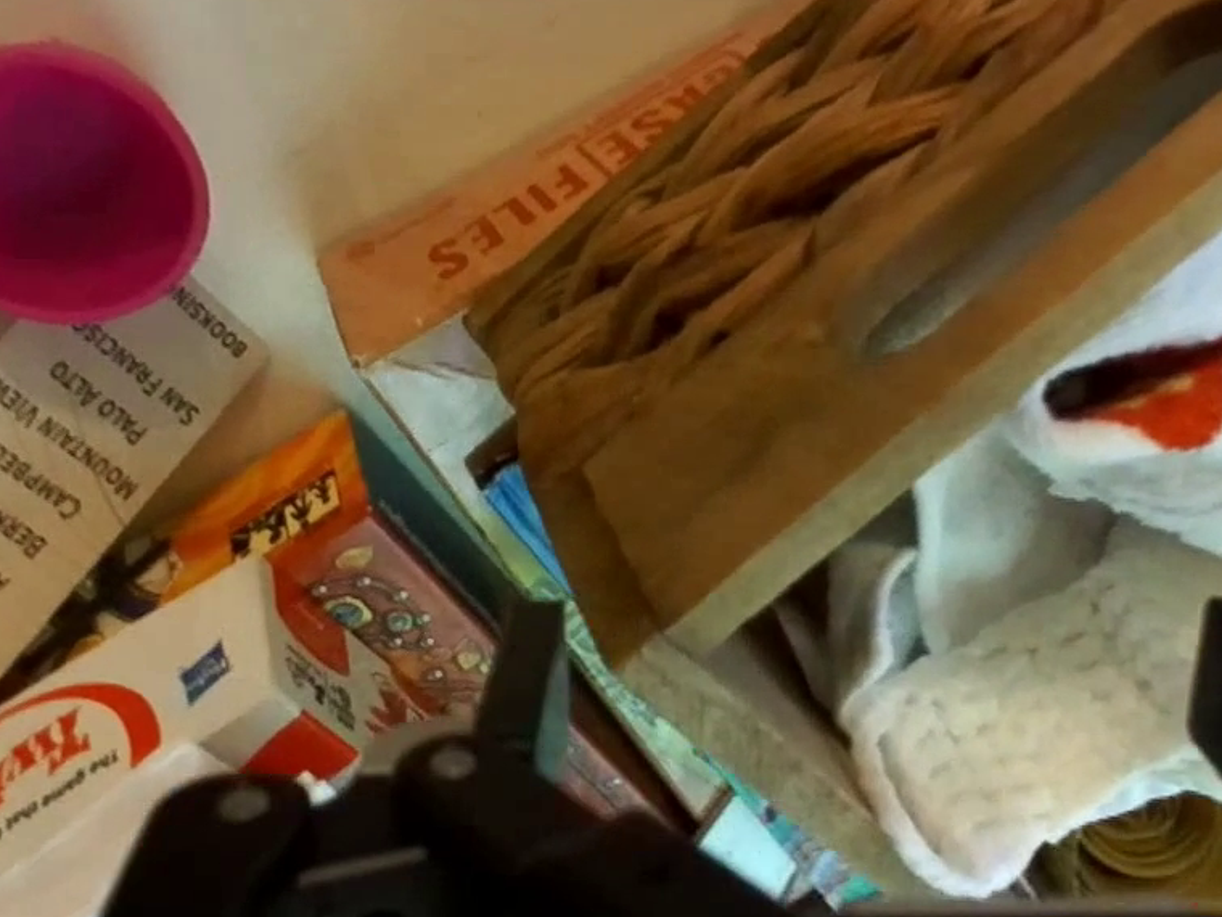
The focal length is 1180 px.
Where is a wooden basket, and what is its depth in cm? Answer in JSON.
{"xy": [717, 464], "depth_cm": 18.3}
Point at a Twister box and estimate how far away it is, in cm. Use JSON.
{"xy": [217, 676], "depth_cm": 25.8}
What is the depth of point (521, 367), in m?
0.238
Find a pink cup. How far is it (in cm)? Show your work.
Position in the image: (47, 161)
Edges: (49, 44), (49, 320)
Size in the image = 320 − 44 = 276 px
Physical size ≈ 5.8 cm
Distance = focal length × physical size ÷ size in the image = 1180 × 5.8 ÷ 276 = 24.8 cm
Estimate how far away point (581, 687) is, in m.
0.370
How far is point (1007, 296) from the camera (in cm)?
16.8
